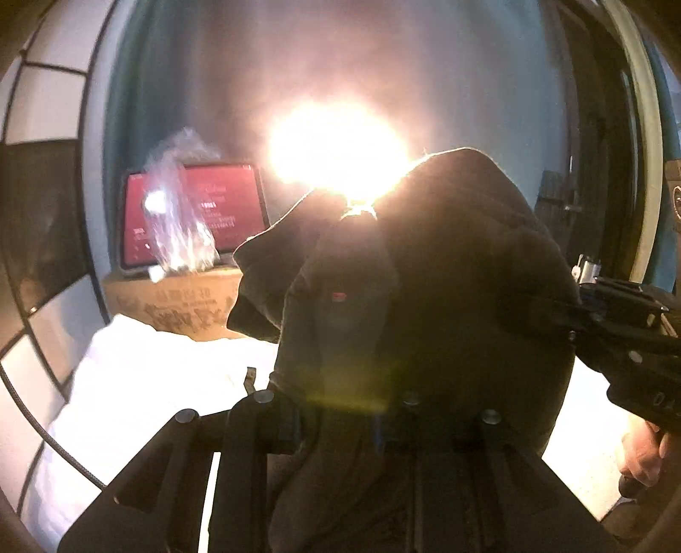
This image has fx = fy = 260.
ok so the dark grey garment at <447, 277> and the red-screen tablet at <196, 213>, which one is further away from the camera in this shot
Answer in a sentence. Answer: Between the dark grey garment at <447, 277> and the red-screen tablet at <196, 213>, the greater distance from the camera belongs to the red-screen tablet.
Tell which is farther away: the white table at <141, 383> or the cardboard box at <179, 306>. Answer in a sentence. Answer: Measured from the camera, the farther of the white table at <141, 383> and the cardboard box at <179, 306> is the cardboard box.
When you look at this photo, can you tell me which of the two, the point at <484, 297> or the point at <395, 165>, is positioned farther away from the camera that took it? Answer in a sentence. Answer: Comparing the point at <395, 165> and the point at <484, 297>, the more distant object is the point at <395, 165>.
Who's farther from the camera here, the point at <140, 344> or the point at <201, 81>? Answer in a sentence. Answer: Measured from the camera, the farther of the point at <140, 344> and the point at <201, 81> is the point at <201, 81>.
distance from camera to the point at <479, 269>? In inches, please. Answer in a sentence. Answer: The range from the camera to the point at <479, 269> is 3.6 inches.
